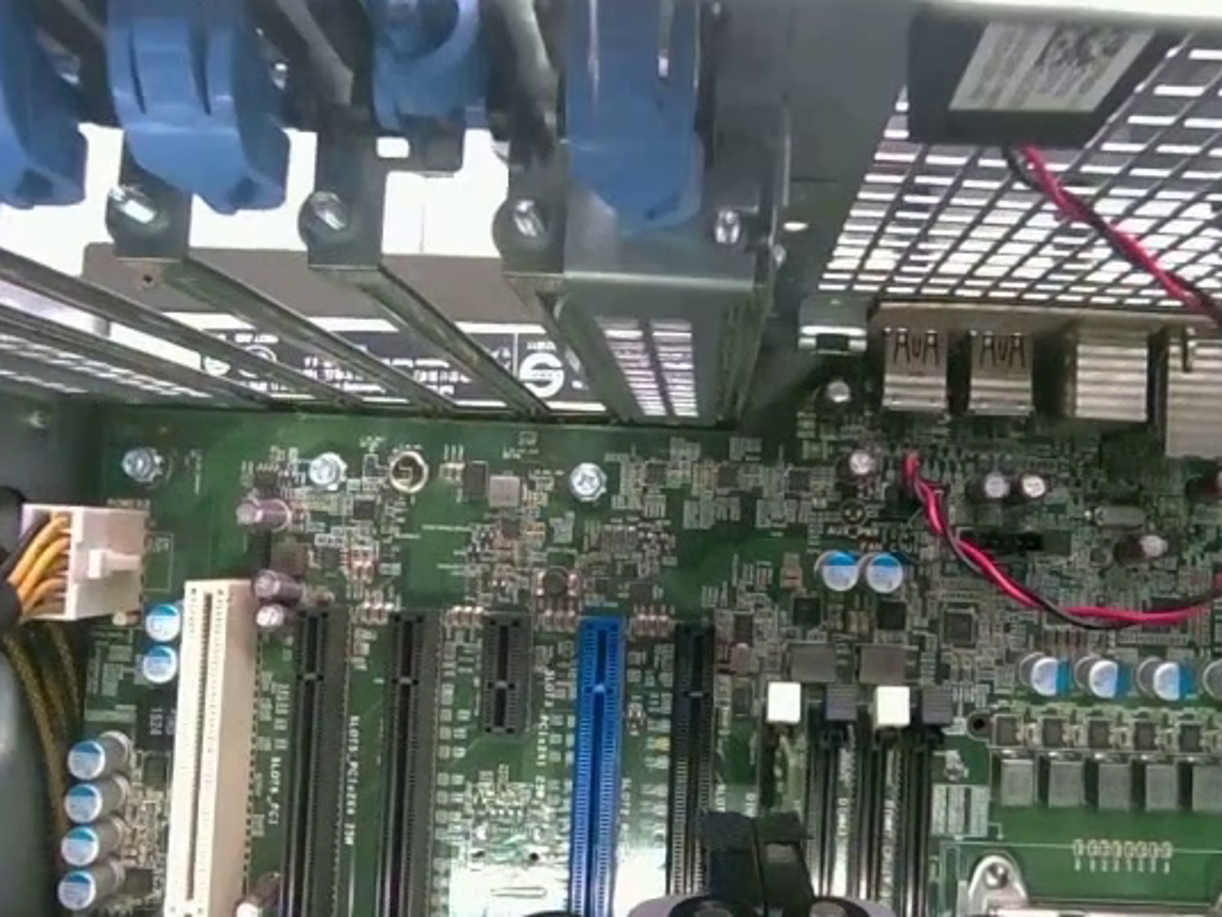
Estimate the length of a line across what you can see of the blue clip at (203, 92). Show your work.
True span ≈ 1.4 cm
Edge pixels: (114, 111), (273, 79)
Span in the image = √((273 − 114)² + (111 − 79)²) = 162 px
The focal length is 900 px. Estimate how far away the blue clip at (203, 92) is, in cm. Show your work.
Depth = focal length × true span ÷ span in the image = 900 × 1.4 ÷ 162 = 7.8 cm
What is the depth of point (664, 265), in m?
0.091
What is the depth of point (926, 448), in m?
0.198
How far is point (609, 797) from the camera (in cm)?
19.2
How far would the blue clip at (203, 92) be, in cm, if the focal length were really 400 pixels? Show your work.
Depth = focal length × true span ÷ span in the image = 400 × 1.4 ÷ 162 = 3.5 cm
